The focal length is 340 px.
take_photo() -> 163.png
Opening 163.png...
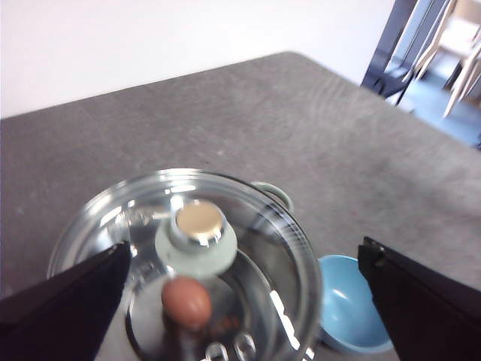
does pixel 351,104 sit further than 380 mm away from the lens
Yep.
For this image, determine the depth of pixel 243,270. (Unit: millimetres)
It's about 433 mm away.
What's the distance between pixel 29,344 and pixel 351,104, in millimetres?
Looks like 894 mm.
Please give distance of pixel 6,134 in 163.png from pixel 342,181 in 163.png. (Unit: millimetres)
Roughly 608 mm.
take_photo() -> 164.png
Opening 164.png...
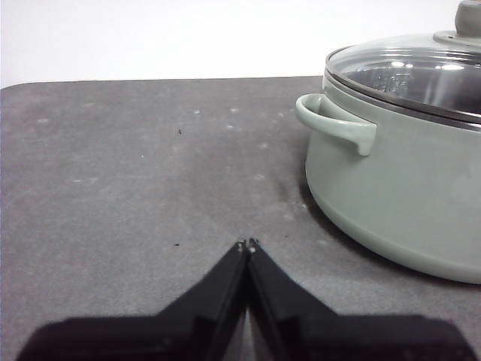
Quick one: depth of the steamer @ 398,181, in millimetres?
It's about 237 mm away.
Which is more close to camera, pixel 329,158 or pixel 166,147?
Pixel 329,158 is closest.
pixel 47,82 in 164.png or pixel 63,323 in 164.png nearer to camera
The closer one is pixel 63,323 in 164.png.
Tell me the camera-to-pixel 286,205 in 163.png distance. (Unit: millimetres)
The camera is 429 mm from pixel 286,205 in 163.png.
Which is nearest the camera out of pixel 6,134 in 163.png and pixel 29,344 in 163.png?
It looks like pixel 29,344 in 163.png is nearer.
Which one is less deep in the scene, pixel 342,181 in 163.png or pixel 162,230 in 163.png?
Pixel 162,230 in 163.png is nearer the lens.
